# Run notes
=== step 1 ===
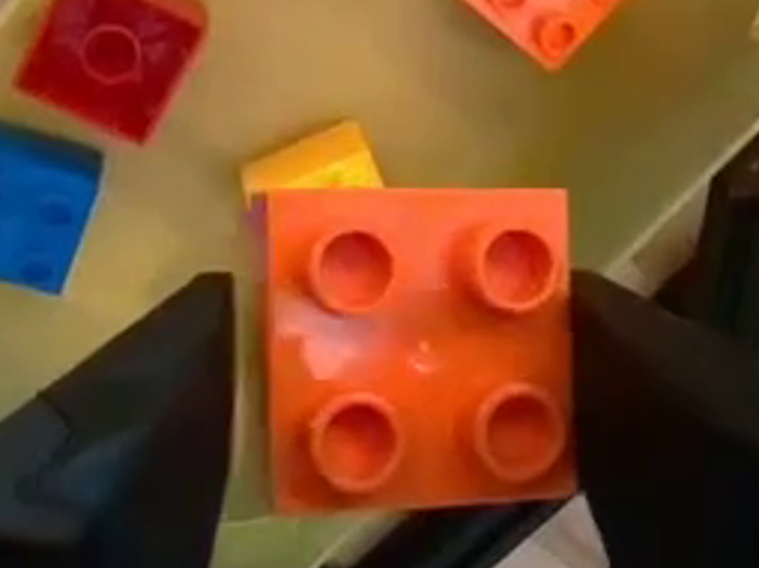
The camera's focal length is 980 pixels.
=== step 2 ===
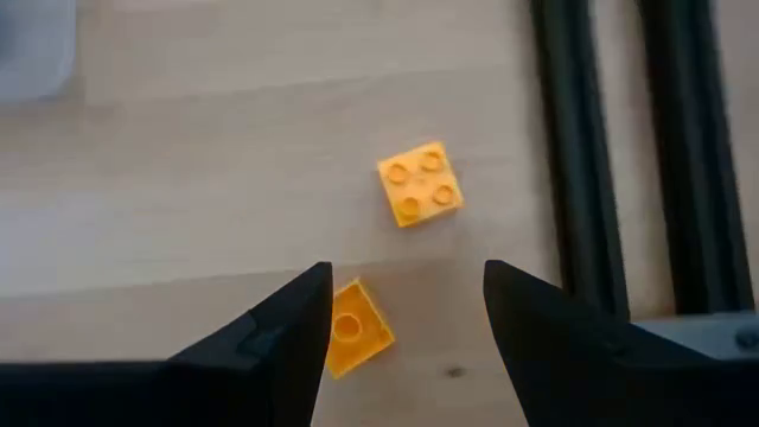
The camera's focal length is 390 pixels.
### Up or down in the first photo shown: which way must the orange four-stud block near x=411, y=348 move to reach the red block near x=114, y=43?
up

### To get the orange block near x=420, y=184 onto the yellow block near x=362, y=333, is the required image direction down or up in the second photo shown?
down

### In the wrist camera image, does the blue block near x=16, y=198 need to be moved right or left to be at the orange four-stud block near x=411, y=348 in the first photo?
right

